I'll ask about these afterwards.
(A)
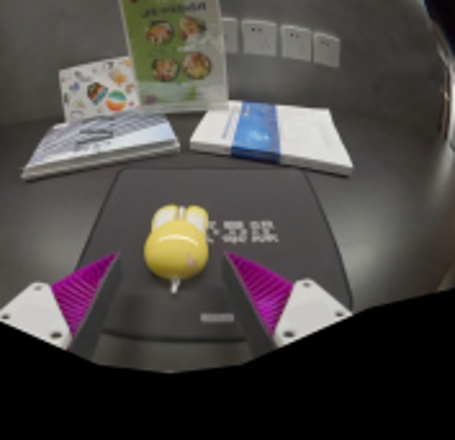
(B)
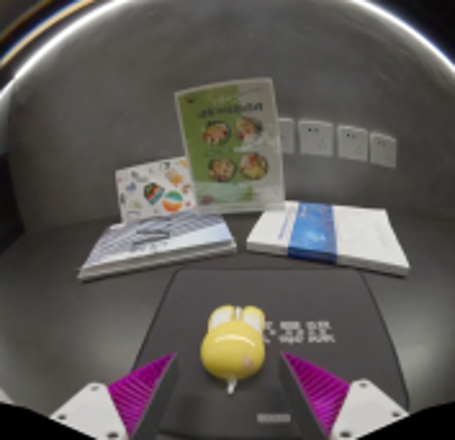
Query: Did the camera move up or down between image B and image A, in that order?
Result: down
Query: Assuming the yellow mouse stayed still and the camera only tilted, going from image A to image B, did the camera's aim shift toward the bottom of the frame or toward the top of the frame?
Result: toward the top of the frame
